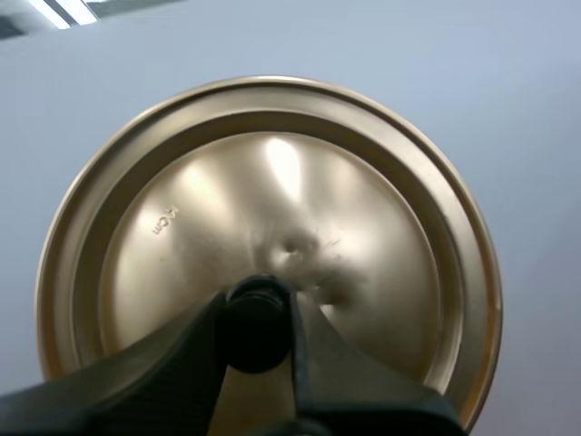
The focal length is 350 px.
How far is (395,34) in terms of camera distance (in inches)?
15.73

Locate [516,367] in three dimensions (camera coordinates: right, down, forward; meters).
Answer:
(0.295, 0.202, 0.471)

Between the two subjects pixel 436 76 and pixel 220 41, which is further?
pixel 436 76

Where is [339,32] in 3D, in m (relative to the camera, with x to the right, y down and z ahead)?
(0.046, -0.200, 0.380)

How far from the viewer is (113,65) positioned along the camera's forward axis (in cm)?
34.3

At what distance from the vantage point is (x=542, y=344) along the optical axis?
473mm

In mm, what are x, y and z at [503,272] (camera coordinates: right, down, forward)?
(271, 73, 460)

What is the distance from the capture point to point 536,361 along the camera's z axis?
0.473 metres

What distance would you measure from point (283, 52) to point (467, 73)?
228mm

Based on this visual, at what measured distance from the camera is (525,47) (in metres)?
0.431

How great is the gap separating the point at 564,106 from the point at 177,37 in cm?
47.5

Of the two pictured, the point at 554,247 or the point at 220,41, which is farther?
the point at 554,247

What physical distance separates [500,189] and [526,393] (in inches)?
11.11

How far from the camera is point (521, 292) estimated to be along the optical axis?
0.465 m

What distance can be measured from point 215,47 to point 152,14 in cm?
6.8

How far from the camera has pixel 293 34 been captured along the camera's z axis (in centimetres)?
36.8

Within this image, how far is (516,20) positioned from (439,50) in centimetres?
10.7

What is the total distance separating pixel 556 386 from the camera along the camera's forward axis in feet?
1.573

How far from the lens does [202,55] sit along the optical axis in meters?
0.353

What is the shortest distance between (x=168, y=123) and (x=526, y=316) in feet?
1.670

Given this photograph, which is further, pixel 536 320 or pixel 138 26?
pixel 536 320
